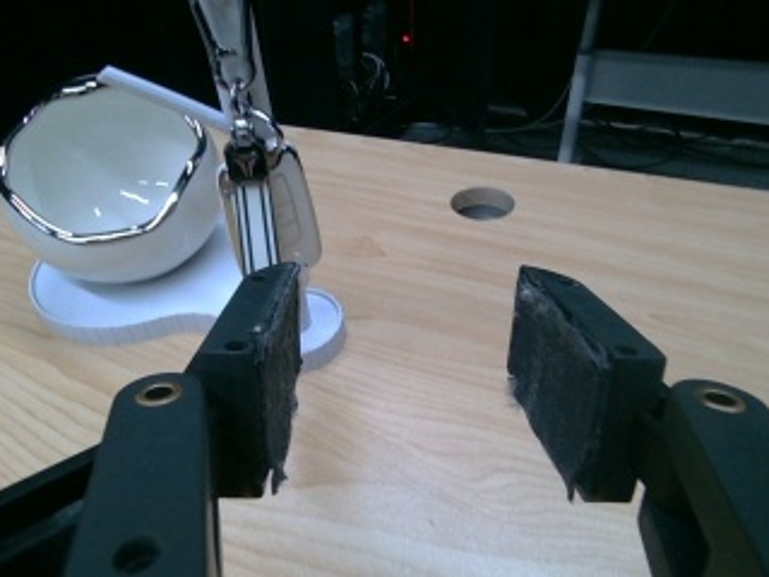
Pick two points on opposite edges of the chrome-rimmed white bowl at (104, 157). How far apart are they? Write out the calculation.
Actual span ≈ 13.5 cm
Opposite edges: (4, 146), (212, 229)
Span in the image = √((212 - 4)² + (229 - 146)²) = 224 px
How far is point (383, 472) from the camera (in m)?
0.244
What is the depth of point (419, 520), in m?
0.225
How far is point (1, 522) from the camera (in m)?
0.061
